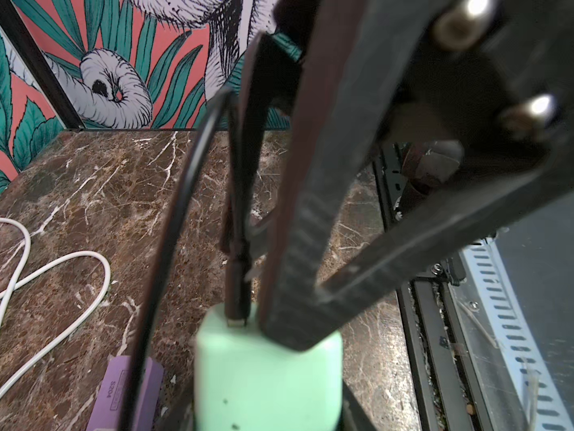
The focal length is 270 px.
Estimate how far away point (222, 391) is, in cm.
6.9
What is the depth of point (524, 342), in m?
0.295
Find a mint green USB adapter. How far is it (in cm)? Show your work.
Pixel: (269, 391)
Edge pixels: (194, 394), (341, 395)
Apparent size = sqrt((341 - 194)^2 + (395 - 394)^2) = 147 px
True size ≈ 3.9 cm
Depth = focal length * true size / apparent size = 270 * 3.9 / 147 = 7.2 cm
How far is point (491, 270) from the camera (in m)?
0.348
